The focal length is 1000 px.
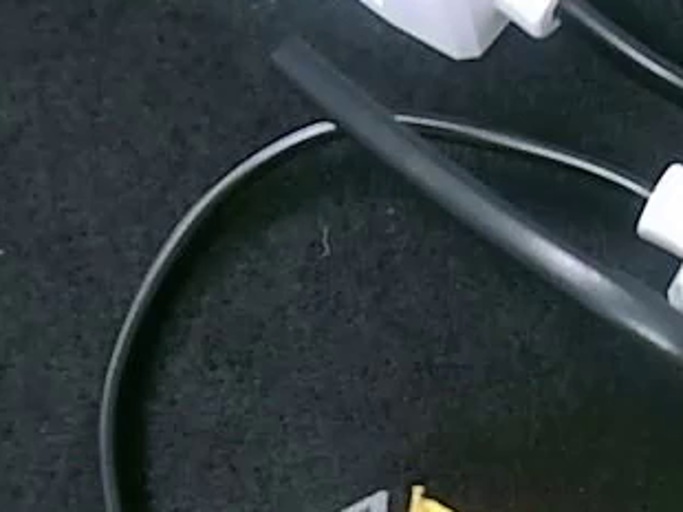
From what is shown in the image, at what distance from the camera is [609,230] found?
137 mm

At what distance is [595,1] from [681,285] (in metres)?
0.05

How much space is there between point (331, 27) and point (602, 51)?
0.137ft

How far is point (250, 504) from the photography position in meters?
0.14

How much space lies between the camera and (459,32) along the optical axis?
0.13 meters

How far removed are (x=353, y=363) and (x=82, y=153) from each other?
0.05 metres

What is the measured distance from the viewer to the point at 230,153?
0.483 feet

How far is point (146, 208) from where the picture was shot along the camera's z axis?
5.82 inches

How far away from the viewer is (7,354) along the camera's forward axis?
14.7 cm

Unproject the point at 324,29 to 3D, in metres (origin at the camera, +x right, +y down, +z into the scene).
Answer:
(-0.002, -0.032, 0.148)

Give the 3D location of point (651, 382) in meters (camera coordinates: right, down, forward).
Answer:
(0.042, 0.017, 0.132)

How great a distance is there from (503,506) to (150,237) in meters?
0.06

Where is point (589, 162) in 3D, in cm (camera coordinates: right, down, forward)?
(3.3, -1.3, 13.4)

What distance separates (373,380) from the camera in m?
0.14

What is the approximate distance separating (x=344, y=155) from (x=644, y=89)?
0.142 feet

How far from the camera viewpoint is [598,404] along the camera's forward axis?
0.13 metres

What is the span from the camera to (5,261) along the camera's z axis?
150mm

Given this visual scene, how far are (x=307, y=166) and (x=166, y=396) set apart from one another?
0.04 meters
